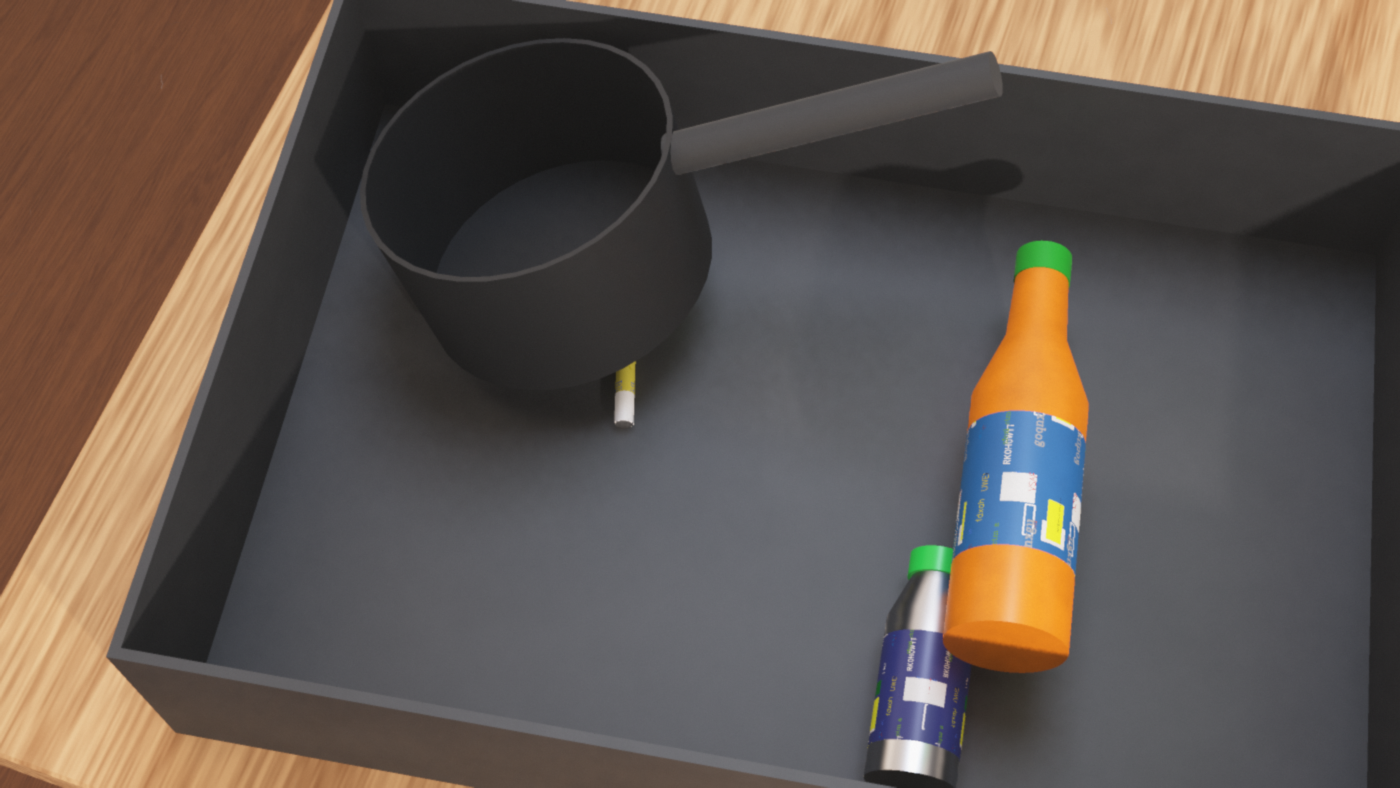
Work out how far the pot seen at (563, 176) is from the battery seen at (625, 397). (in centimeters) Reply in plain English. The vector from the pot seen at (563, 176) to the battery seen at (625, 397) has a length of 14.7 cm.
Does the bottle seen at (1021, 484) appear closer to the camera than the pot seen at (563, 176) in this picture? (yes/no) Yes.
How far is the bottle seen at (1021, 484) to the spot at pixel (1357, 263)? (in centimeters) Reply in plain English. The real-world distance between the bottle seen at (1021, 484) and the spot at pixel (1357, 263) is approximately 29.8 cm.
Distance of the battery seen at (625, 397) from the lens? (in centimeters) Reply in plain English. The range from the camera to the battery seen at (625, 397) is 98.8 cm.
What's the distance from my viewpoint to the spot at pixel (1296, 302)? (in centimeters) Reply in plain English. Seen from the camera, the spot at pixel (1296, 302) lies at a depth of 102.6 cm.
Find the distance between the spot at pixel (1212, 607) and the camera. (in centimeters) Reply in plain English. The spot at pixel (1212, 607) is at a depth of 94.3 cm.
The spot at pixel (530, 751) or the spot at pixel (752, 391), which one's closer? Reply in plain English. Between the spot at pixel (752, 391) and the spot at pixel (530, 751), the lens is nearest to the spot at pixel (530, 751).
